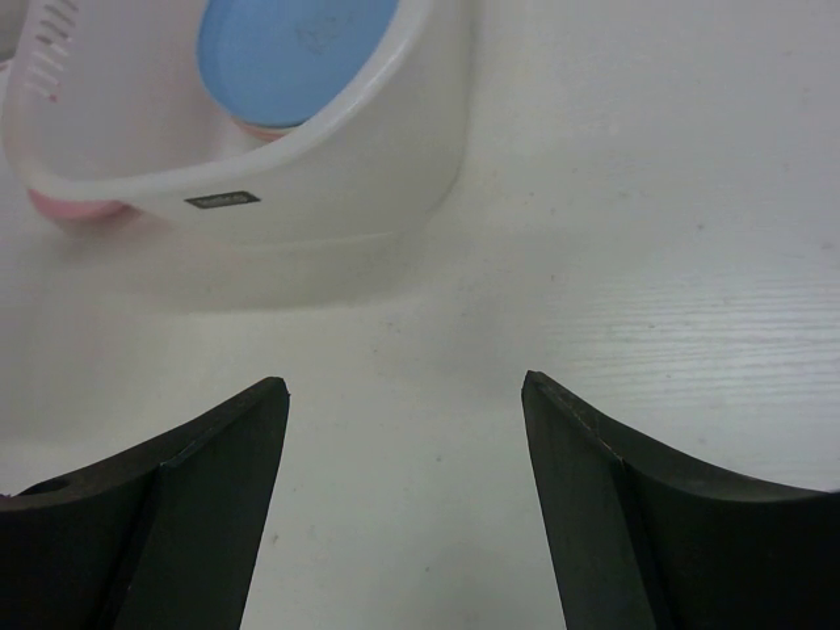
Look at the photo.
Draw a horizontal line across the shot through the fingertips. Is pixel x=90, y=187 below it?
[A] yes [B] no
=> B
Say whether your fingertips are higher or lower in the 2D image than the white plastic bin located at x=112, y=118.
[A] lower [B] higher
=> A
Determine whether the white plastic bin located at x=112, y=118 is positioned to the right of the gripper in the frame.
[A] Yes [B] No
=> B
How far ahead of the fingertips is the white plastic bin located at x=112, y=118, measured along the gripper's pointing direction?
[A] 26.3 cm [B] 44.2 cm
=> A
